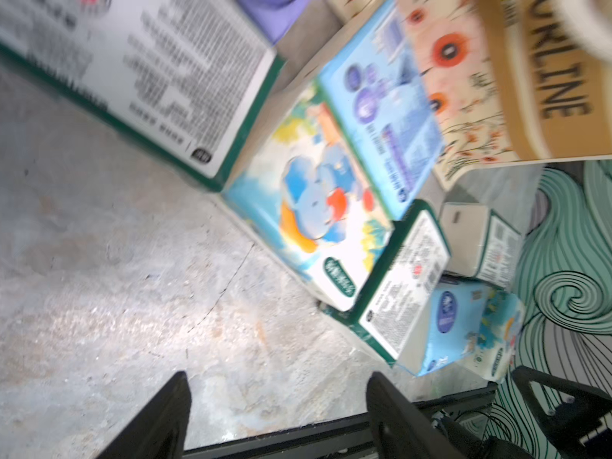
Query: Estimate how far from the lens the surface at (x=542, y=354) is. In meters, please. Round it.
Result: In this image, the depth of the surface at (x=542, y=354) is roughly 0.63 m.
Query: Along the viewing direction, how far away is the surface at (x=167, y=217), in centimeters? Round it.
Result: The range from the camera to the surface at (x=167, y=217) is 17 cm.
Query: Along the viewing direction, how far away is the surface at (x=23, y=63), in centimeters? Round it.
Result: The distance from the camera to the surface at (x=23, y=63) is 9 cm.
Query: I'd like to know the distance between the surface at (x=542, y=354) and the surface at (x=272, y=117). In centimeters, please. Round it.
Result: Going straight from the surface at (x=542, y=354) to the surface at (x=272, y=117) covers 79 cm.
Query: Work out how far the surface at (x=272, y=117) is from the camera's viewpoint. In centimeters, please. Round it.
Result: Relative to the camera, the surface at (x=272, y=117) sits at a depth of 16 cm.
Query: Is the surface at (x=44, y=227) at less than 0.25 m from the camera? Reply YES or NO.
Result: YES
